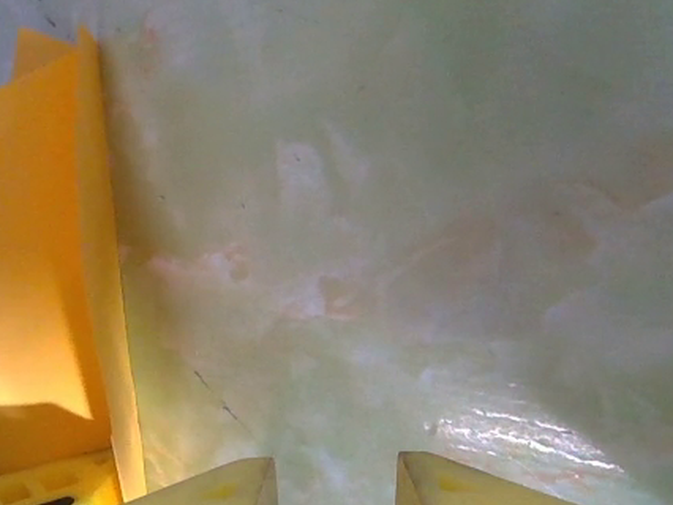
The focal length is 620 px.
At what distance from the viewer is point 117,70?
16.0cm

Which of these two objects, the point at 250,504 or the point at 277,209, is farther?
the point at 277,209

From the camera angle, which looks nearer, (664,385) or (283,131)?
(664,385)

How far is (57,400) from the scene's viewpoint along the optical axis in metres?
0.170

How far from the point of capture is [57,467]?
0.172m

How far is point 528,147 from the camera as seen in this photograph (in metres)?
0.094

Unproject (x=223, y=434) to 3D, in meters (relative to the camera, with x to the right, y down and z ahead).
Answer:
(-0.030, 0.049, 0.165)

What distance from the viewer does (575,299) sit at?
3.74 inches

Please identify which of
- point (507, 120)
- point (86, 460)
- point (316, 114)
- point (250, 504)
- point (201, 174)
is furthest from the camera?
point (86, 460)

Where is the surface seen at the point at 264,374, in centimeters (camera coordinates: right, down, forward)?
(-1.7, 2.9, 14.8)

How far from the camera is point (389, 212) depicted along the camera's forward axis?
114mm

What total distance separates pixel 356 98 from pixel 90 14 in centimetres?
9.2

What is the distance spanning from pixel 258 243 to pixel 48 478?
0.093 m

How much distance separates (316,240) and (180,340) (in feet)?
0.205

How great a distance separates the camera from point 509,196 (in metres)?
0.098

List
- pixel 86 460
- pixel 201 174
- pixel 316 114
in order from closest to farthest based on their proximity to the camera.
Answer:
pixel 316 114
pixel 201 174
pixel 86 460

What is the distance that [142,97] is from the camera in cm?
15.5

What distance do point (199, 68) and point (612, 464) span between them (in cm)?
11.4

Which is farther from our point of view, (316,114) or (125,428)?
(125,428)

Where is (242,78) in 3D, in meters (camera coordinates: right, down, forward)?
(-0.020, -0.037, 0.130)

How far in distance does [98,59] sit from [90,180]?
0.033 meters

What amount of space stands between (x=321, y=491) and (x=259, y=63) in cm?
9.7

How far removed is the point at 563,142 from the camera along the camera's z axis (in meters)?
0.091
